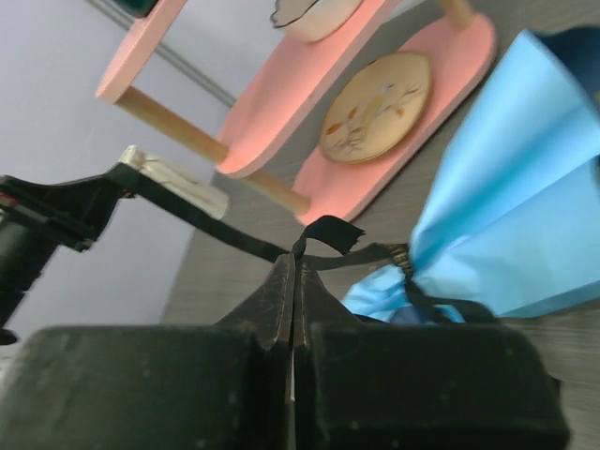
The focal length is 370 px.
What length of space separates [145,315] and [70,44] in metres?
0.667

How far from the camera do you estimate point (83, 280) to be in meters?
0.829

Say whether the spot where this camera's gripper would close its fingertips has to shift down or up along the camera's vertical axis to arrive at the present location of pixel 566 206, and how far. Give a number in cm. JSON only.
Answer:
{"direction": "up", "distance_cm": 3.0}

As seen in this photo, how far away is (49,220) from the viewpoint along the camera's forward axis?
13.58 inches

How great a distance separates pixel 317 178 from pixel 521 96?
0.358 metres

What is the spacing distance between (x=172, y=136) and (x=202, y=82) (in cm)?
68.5

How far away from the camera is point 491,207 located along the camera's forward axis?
32.8 centimetres

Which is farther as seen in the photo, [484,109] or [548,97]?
[484,109]

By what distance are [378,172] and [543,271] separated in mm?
295

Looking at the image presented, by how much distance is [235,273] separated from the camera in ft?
2.362

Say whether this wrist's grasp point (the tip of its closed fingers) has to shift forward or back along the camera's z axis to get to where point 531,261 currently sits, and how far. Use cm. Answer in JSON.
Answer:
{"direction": "forward", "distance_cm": 10.6}

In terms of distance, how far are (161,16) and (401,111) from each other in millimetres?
332

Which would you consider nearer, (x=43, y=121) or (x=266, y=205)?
(x=266, y=205)

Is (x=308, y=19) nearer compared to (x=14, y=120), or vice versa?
(x=308, y=19)

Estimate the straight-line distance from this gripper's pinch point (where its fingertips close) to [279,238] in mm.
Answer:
516

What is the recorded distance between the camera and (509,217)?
280mm

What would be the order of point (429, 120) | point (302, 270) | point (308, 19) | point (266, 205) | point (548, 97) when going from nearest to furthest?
point (302, 270), point (548, 97), point (308, 19), point (429, 120), point (266, 205)

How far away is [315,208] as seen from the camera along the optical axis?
58.4 centimetres

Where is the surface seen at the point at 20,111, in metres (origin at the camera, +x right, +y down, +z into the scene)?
(-0.597, -0.241, 0.771)

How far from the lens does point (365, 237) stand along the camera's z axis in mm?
523

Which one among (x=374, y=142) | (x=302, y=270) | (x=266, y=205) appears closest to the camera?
(x=302, y=270)

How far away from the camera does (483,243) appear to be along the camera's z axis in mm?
294

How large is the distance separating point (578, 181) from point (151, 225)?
0.906 metres

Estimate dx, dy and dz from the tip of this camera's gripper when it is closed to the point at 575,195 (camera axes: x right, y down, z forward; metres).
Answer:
(0.181, -0.037, 0.087)

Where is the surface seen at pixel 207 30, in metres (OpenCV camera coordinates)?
(-0.232, -0.480, 0.900)

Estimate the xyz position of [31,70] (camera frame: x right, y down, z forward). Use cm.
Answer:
(-58.6, -33.4, 78.9)

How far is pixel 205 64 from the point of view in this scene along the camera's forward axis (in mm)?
1017
